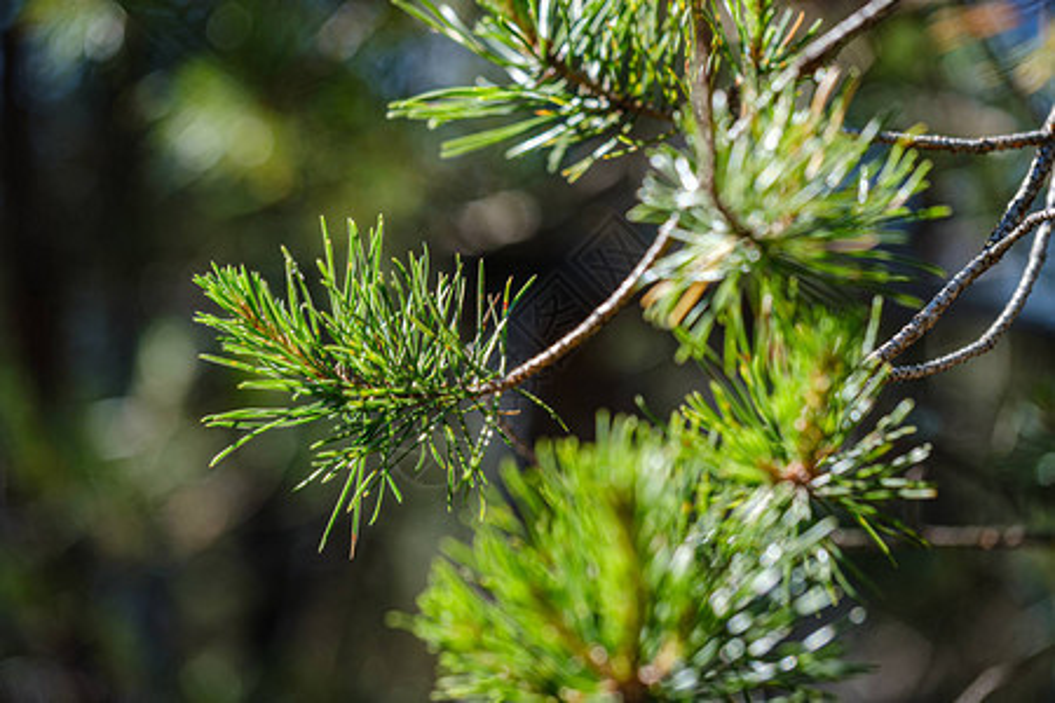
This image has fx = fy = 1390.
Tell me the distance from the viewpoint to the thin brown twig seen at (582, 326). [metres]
0.518 metres

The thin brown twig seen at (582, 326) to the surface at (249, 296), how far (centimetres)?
12.7 centimetres

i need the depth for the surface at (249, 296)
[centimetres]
53.0 centimetres

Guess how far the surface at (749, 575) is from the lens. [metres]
0.483 metres

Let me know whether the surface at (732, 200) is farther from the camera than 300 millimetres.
yes

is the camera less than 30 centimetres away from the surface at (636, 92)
no

